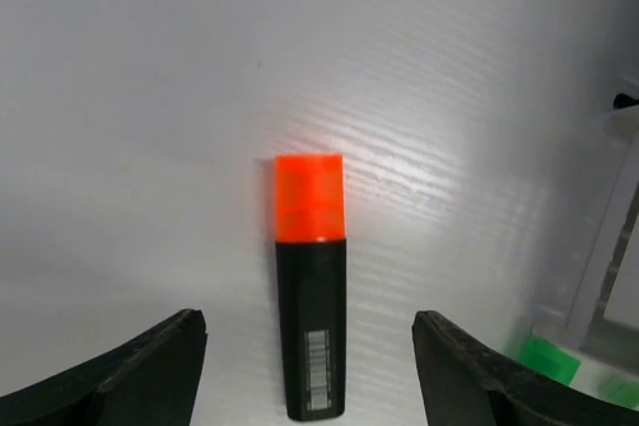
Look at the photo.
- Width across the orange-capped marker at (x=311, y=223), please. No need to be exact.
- 25 millimetres
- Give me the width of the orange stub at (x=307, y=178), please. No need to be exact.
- 25 millimetres
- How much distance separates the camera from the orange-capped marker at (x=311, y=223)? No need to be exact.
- 184 millimetres
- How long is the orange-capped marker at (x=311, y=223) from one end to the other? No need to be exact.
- 102 millimetres
